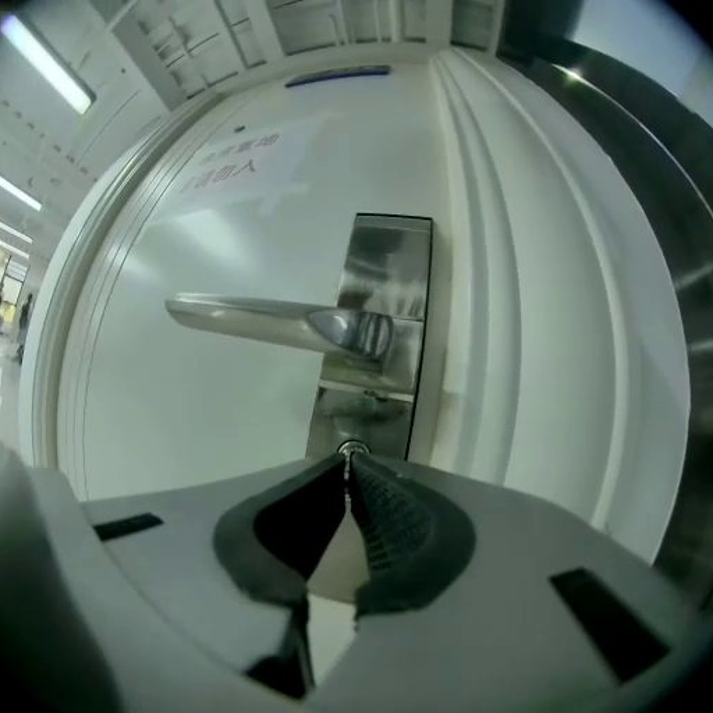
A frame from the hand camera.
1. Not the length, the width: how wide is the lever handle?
1.9cm
